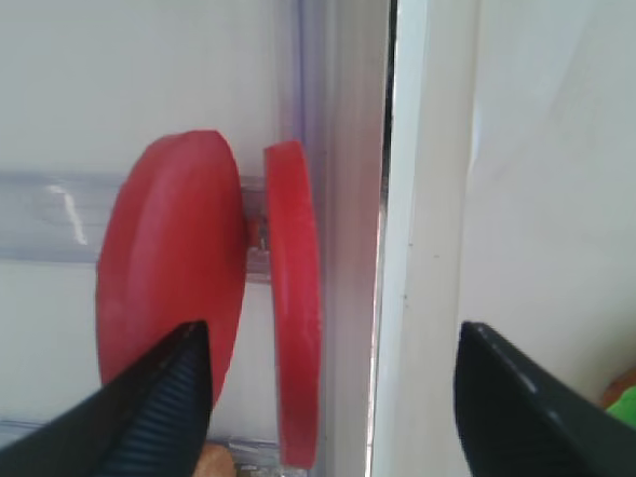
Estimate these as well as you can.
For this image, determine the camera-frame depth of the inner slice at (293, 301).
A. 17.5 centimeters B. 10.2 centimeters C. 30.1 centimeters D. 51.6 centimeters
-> B
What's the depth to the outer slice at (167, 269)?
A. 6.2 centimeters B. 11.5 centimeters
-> B
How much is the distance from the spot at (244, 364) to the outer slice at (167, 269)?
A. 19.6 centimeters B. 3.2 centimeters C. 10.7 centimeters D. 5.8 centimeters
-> C
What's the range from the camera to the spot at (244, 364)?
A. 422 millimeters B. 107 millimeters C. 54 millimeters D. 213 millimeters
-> D
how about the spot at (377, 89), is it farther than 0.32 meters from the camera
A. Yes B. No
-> B
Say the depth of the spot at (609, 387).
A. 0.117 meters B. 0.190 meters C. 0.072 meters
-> B
